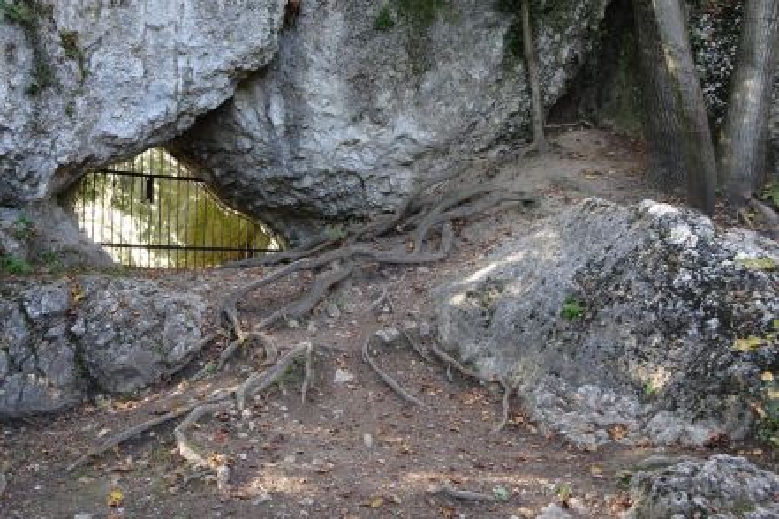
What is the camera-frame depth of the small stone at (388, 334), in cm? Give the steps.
Edge pixels: (374, 335), (400, 335)
Physical span across the line of sight ~ 21.9 cm
Span in pixels = 400 - 374 = 26 px
Focal length ~ 830 px
Depth = focal length * physical span / span in pixels = 830 * 21.9 / 26 = 699.1 cm
